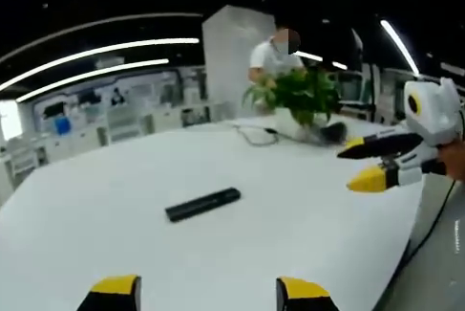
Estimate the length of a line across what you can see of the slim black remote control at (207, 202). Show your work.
Real size ≈ 15.1 cm
Endpoints: (167, 216), (241, 192)
Size in pixels = √((241 - 167)² + (216 - 192)²) = 78 px
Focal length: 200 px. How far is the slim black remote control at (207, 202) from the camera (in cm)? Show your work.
Distance from the camera = focal length × real size / size in pixels = 200 × 15.1 / 78 = 38.7 cm
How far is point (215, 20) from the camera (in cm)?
287.0
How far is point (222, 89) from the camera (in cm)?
333.4
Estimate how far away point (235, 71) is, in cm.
297.1
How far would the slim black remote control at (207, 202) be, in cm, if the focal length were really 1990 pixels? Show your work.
Distance from the camera = focal length × real size / size in pixels = 1990 × 15.1 / 78 = 385.2 cm
